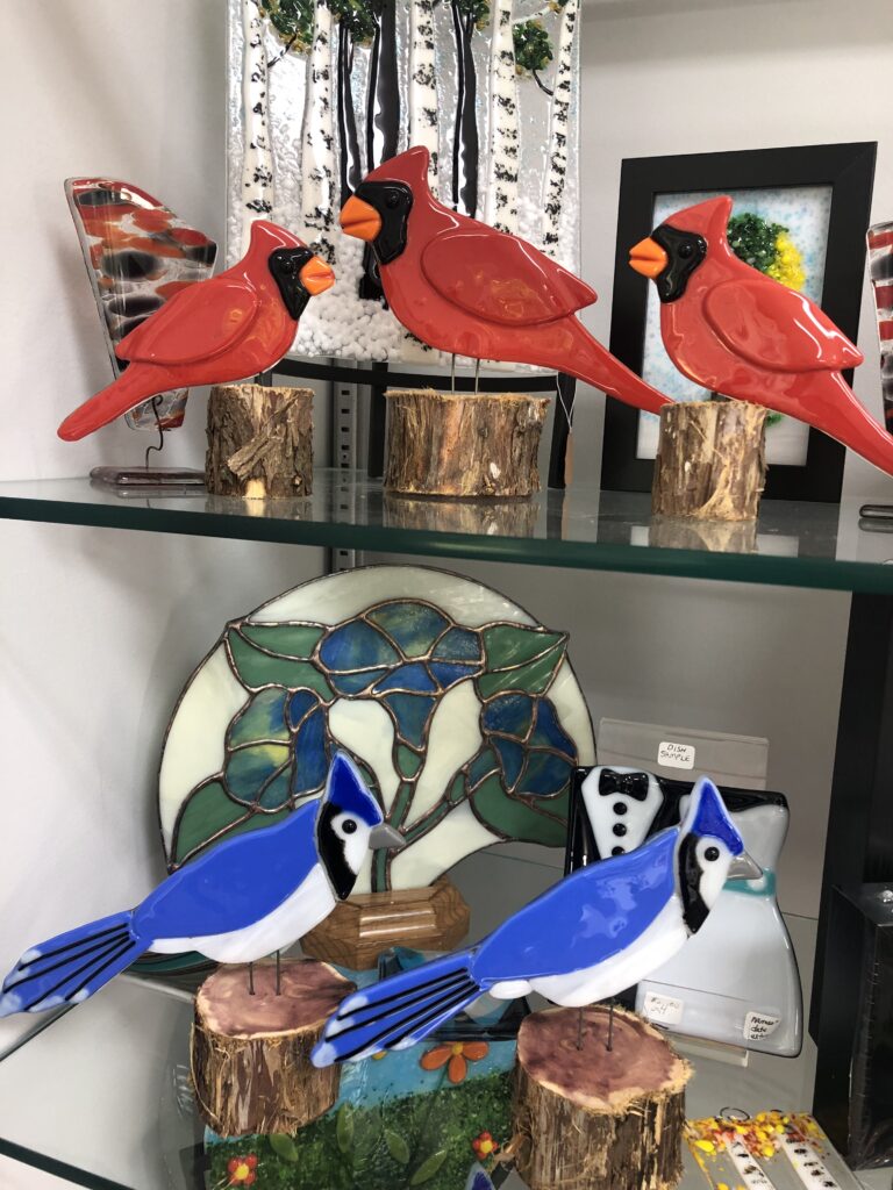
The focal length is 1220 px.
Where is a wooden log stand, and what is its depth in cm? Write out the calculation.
Position in the image: (263, 1047)
Endpoints: (236, 1135), (291, 959)
Apparent size = √((291 - 236)² + (1135 - 959)²) = 184 px
Actual size ≈ 8.8 cm
Distance from the camera = focal length × actual size / apparent size = 1220 × 8.8 / 184 = 58.3 cm
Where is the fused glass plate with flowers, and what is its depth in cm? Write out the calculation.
Position in the image: (385, 705)
Endpoints: (166, 735), (585, 709)
Apparent size = √((585 - 166)² + (735 - 709)²) = 420 px
Actual size ≈ 23.9 cm
Distance from the camera = focal length × actual size / apparent size = 1220 × 23.9 / 420 = 69.4 cm
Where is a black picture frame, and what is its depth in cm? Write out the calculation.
Position in the image: (834, 291)
Endpoints: (648, 490), (784, 151)
Apparent size = √((784 - 648)² + (490 - 151)²) = 365 px
Actual size ≈ 21.1 cm
Distance from the camera = focal length × actual size / apparent size = 1220 × 21.1 / 365 = 70.5 cm
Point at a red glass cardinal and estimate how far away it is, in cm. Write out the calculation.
Position in the image: (479, 284)
Endpoints: (355, 193), (655, 411)
Apparent size = √((655 - 355)² + (411 - 193)²) = 371 px
Actual size ≈ 18.4 cm
Distance from the camera = focal length × actual size / apparent size = 1220 × 18.4 / 371 = 60.5 cm
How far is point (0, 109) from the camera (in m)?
0.578
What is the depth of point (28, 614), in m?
0.623
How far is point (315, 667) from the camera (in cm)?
69.0
